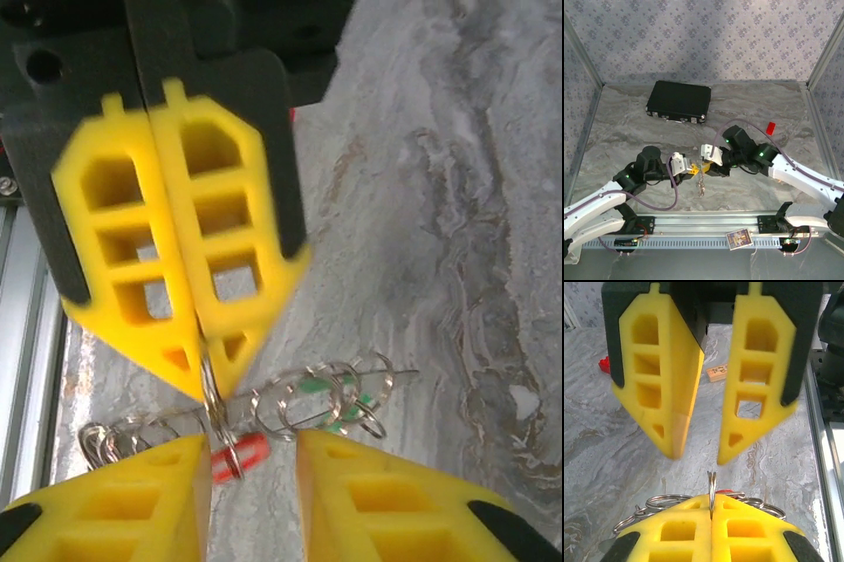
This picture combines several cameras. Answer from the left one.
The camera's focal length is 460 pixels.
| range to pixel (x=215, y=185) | 8.5 cm |
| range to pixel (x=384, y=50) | 42.7 cm |
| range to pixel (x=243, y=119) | 8.4 cm |
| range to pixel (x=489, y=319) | 32.1 cm |
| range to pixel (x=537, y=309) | 32.7 cm |
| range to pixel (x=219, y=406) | 10.0 cm |
